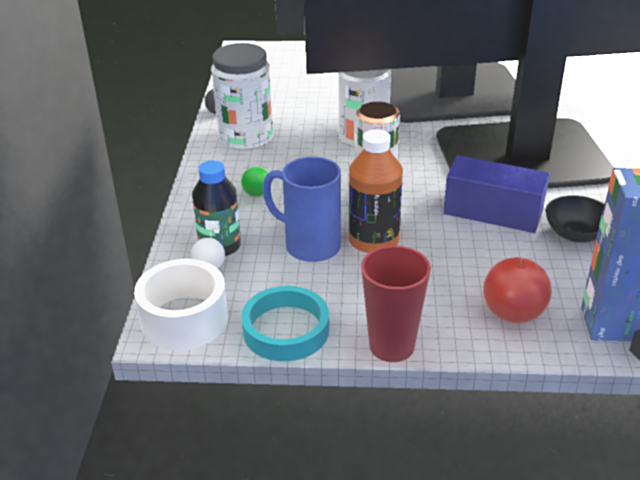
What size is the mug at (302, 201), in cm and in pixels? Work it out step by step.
Real span ≈ 12.2 cm
Opposite edges: (302, 157), (302, 260)
Apparent span = 260 - 157 = 103 px
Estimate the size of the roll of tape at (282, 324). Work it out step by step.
Real span ≈ 9.1 cm
Opposite edges: (242, 324), (328, 324)
Apparent span = 328 - 242 = 86 px
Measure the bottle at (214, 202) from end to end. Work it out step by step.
Real span ≈ 9.9 cm
Opposite edges: (210, 160), (219, 242)
Apparent span = √((219 - 210)² + (242 - 160)²) = 82 px
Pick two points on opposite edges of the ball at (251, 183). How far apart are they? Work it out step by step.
Real span ≈ 3.8 cm
Opposite edges: (249, 194), (256, 166)
Apparent span = √((256 - 249)² + (194 - 166)²) = 29 px
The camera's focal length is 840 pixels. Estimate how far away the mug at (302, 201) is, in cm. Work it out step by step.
Depth = focal length · real span / apparent span = 840 · 12.2 / 103 = 99.5 cm
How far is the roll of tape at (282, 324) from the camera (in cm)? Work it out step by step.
Depth = focal length · real span / apparent span = 840 · 9.1 / 86 = 88.9 cm
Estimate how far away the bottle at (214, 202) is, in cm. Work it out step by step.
Depth = focal length · real span / apparent span = 840 · 9.9 / 82 = 101.4 cm
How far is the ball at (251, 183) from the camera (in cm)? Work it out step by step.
Depth = focal length · real span / apparent span = 840 · 3.8 / 29 = 110.1 cm
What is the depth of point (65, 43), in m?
1.45
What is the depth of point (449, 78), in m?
1.29
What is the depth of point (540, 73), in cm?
107.7
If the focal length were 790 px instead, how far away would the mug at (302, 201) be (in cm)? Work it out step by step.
Depth = focal length · real span / apparent span = 790 · 12.2 / 103 = 93.6 cm
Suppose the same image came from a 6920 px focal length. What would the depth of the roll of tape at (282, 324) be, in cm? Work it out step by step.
Depth = focal length · real span / apparent span = 6920 · 9.1 / 86 = 732.2 cm
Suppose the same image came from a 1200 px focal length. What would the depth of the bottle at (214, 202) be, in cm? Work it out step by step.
Depth = focal length · real span / apparent span = 1200 · 9.9 / 82 = 144.9 cm
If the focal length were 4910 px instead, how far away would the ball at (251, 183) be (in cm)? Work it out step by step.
Depth = focal length · real span / apparent span = 4910 · 3.8 / 29 = 643.4 cm
